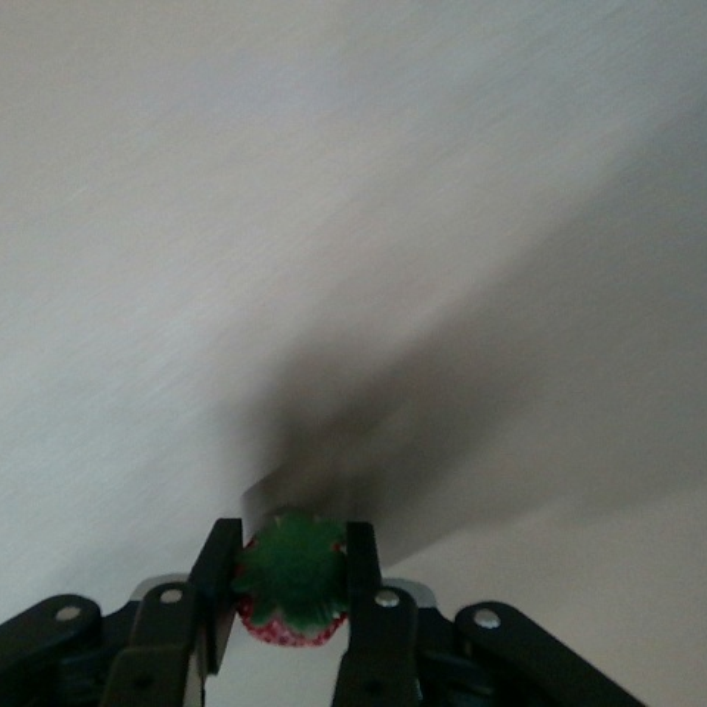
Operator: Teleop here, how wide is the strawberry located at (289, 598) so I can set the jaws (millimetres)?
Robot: 26 mm
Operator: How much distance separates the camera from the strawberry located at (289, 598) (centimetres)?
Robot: 12.6 cm
